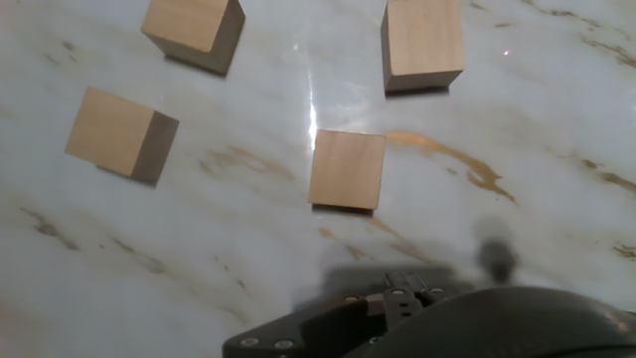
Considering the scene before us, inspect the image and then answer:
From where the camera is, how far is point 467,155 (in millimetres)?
346

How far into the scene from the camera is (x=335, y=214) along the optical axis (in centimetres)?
34.7

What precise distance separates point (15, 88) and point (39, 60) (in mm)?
29

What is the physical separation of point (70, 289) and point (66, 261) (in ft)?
0.074

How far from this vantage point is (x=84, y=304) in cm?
35.0

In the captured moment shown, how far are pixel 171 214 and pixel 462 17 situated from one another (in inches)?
10.72

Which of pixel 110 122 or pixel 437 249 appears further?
pixel 437 249

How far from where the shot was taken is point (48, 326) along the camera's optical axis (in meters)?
0.350

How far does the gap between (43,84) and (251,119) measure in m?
0.167

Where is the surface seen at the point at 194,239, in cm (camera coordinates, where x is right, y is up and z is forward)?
(-10.1, -4.5, 34.9)

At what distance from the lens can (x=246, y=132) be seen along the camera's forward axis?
350mm

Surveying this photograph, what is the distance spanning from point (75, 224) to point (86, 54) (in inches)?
5.25

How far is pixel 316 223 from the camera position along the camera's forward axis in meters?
0.347

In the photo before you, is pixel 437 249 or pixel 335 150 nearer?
pixel 335 150

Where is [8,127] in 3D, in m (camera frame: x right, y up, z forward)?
(-0.249, 0.042, 0.355)

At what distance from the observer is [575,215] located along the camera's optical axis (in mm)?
343

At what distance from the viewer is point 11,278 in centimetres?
35.2

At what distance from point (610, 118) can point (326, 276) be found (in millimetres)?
248

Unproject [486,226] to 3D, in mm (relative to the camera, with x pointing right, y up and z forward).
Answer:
(124, -35, 344)

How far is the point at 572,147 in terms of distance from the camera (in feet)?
1.129

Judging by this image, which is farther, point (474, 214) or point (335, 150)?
point (474, 214)
